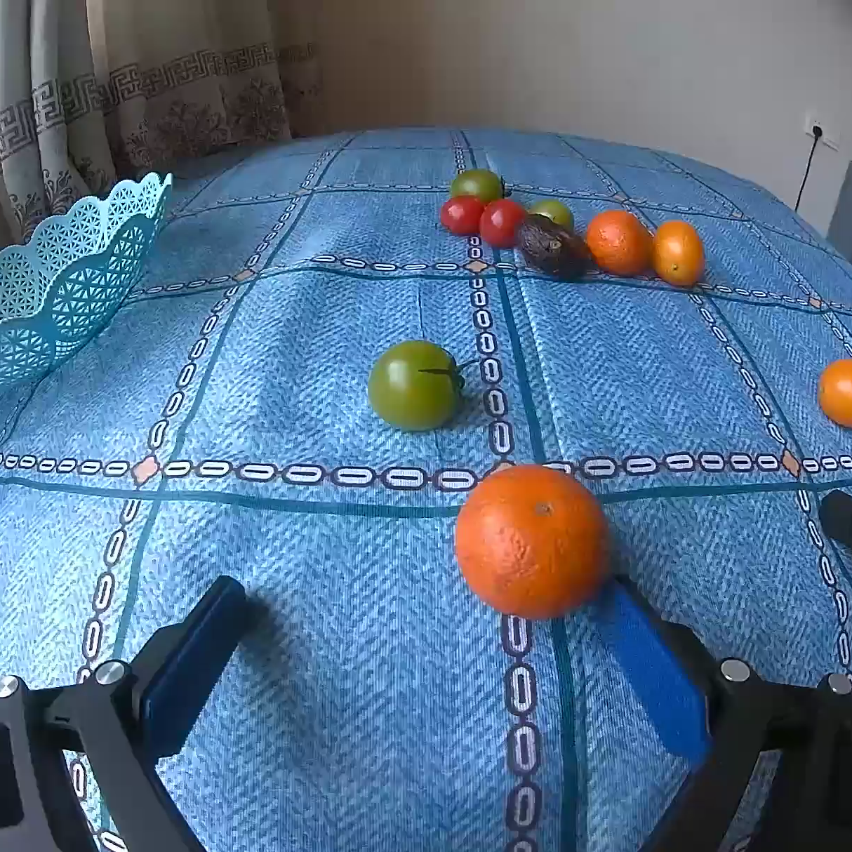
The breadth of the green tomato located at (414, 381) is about 3.0 centimetres.
